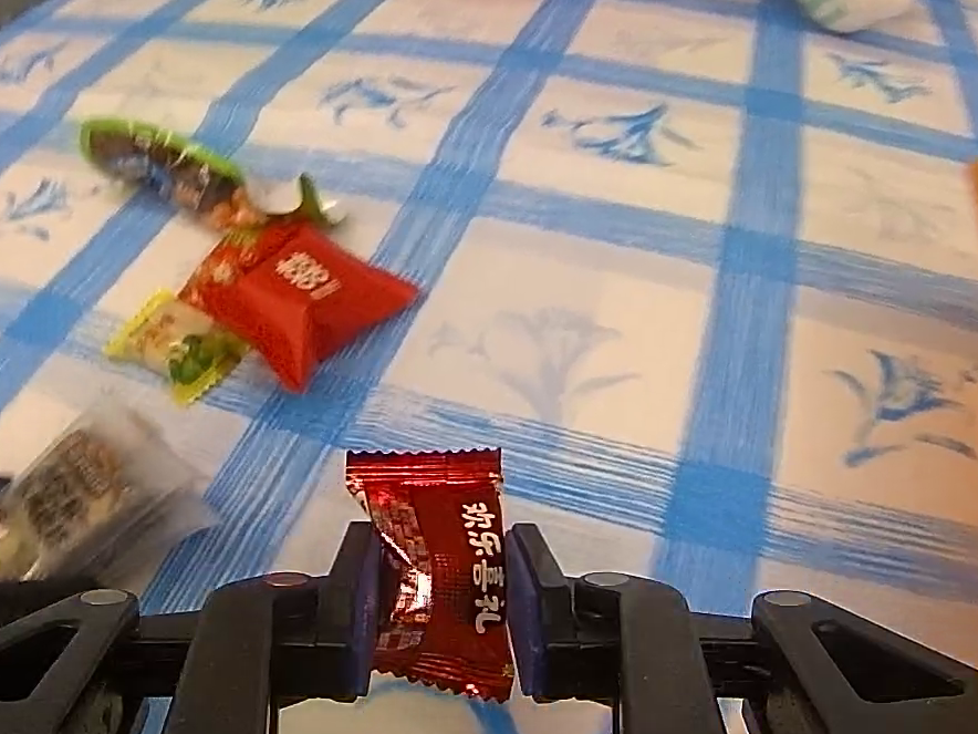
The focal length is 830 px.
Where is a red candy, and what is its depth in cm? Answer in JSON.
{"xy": [439, 577], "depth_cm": 13.4}
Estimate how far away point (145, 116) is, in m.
0.369
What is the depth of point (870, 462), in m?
0.215
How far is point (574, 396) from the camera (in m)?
0.240
